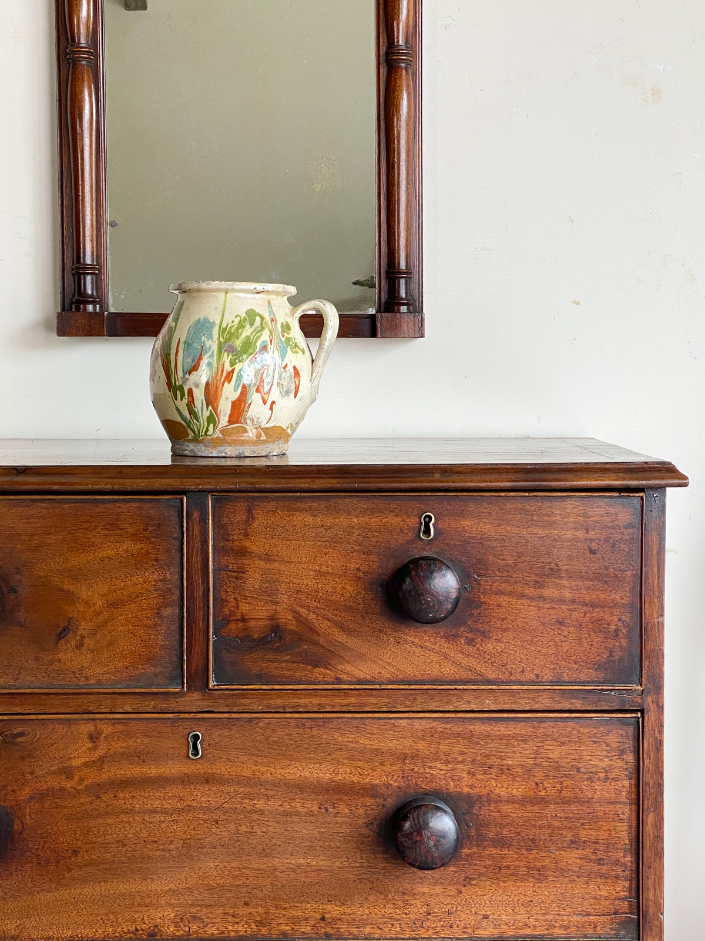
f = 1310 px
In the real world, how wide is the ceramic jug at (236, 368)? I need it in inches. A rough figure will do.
I'd estimate 7 inches.

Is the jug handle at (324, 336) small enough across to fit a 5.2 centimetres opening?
yes

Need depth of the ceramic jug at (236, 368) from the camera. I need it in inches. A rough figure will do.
Approximately 48 inches.

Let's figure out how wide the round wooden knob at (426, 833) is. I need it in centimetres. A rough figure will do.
Just about 7 centimetres.

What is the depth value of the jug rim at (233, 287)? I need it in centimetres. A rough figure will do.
It's 124 centimetres away.

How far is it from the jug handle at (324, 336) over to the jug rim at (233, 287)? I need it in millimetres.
I get 112 millimetres.

